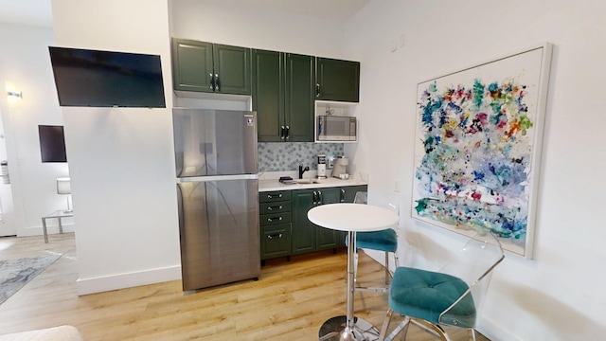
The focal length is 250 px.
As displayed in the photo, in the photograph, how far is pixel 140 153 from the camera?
2.40m

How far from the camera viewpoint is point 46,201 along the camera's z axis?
3.77 metres

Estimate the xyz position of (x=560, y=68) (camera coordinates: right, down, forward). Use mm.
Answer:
(1440, -570, 1374)

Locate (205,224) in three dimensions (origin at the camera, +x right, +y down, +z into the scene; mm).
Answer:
(-922, 508, 2330)

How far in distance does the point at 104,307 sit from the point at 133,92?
6.24 feet

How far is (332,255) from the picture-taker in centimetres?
317

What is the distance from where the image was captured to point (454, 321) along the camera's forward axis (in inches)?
48.3

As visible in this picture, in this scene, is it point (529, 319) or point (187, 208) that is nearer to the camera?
point (529, 319)

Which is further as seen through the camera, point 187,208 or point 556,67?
point 187,208

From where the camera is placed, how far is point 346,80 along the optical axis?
3143mm

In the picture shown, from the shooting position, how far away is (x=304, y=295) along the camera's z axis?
7.61ft

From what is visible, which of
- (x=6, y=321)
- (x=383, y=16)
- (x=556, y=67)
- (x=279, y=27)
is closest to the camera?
(x=556, y=67)

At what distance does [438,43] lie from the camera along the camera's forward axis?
6.86 feet

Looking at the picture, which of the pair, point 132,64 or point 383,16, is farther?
point 383,16

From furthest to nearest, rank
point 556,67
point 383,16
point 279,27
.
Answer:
point 279,27 → point 383,16 → point 556,67

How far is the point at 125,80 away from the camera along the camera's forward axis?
2100 millimetres

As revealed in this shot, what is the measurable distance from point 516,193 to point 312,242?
6.68 feet

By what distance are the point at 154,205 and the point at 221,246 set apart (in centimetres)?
81

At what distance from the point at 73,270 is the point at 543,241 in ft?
14.1

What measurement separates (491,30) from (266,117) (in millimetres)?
2117

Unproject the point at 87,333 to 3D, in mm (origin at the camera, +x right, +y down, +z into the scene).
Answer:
(-1614, 1224, 1838)

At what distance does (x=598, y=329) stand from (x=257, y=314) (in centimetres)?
210

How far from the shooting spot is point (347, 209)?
6.39 ft
